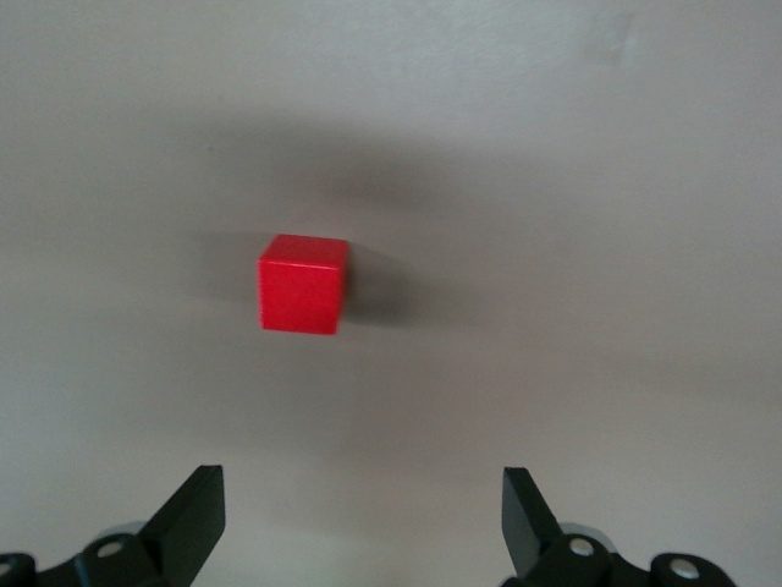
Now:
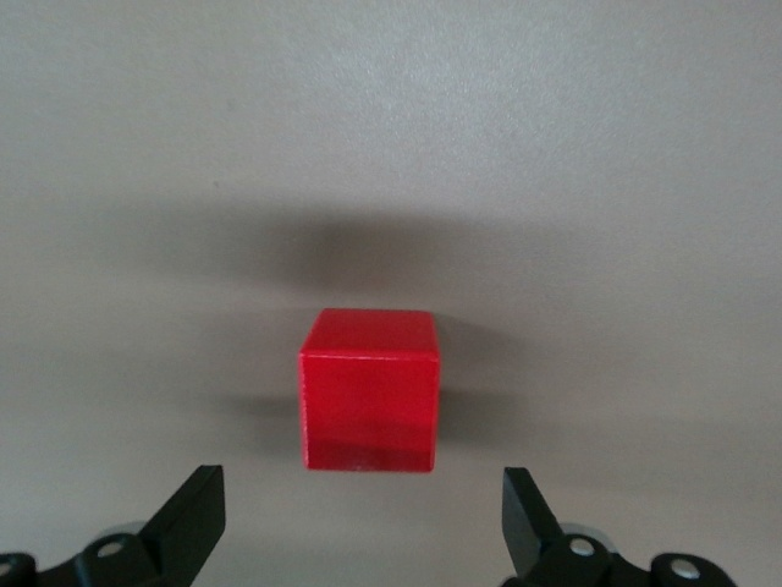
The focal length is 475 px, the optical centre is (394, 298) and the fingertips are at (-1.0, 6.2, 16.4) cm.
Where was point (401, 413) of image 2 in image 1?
[318, 298]
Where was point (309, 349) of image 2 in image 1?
[265, 257]
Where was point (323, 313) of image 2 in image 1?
[276, 236]
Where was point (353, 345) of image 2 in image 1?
[292, 257]
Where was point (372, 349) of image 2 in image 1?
[303, 260]
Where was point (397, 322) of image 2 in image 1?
[324, 246]
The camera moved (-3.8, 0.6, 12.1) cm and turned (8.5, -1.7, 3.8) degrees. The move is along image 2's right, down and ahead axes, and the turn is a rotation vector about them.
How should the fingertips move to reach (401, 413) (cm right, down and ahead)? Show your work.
In image 1: (318, 298)
Lens distortion: small
Without the rotation = (318, 298) rotated by (-8.5, 1.7, -3.8) degrees = (334, 373)
Parallax in x = 334 − 401 = -67 px
Pixels from centre = 334 − 394 = -60 px
Depth = (focal length × move right − pixels from centre × move ahead) / parallax = (475 × (-3.8) − (-60) × 12.1) / (-67) = (-1805 − (-726)) / (-67) = -1079 / (-67) = 16.1 cm
Right of the camera = (x − centre x) × depth / focal length = (401 − 394) × 16.1 / 475 = 0.2 cm
Down from the camera = (y − centre y) × depth / focal length = (413 − 298) × 16.1 / 475 = 3.9 cm
Offset = (right, down, depth) − fingertips = (0.2, 3.9, 16.1) − (-1.0, 6.2, 16.4) = (1.2, -2.3, -0.3) cm
Would closing now pinch that exact spot? no
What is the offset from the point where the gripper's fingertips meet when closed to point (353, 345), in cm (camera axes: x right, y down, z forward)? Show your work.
In image 1: (292, 257)
Lens distortion: small
Without the rotation = (292, 257) rotated by (-8.5, 1.7, -3.8) degrees = (307, 334)
Parallax in x = 307 − 353 = -46 px
Pixels from centre = 307 − 394 = -87 px
Depth = (focal length × move right − pixels from centre × move ahead) / parallax = (475 × (-3.8) − (-87) × 12.1) / (-46) = (-1805 − (-1052.7)) / (-46) = -752.3 / (-46) = 16.4 cm
Right of the camera = (x − centre x) × depth / focal length = (353 − 394) × 16.4 / 475 = -1.4 cm
Down from the camera = (y − centre y) × depth / focal length = (345 − 298) × 16.4 / 475 = 1.6 cm
Offset = (right, down, depth) − fingertips = (-1.4, 1.6, 16.4) − (-1.0, 6.2, 16.4) = (-0.4, -4.6, 0.0) cm
Would closing now pinch that exact spot? no
